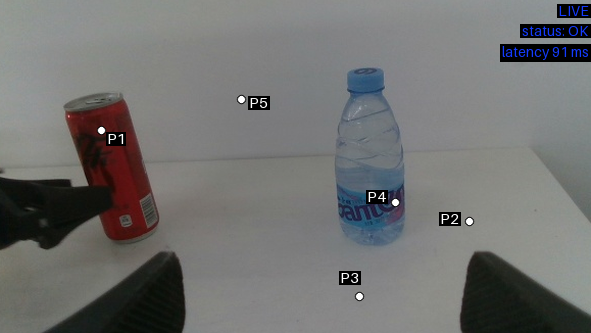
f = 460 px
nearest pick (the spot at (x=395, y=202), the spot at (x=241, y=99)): the spot at (x=395, y=202)
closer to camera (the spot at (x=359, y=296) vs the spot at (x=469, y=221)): the spot at (x=359, y=296)
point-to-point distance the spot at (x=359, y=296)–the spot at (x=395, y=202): 3.5 inches
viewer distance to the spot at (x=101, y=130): 16.7 inches
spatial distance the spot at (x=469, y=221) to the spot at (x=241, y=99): 13.3 inches
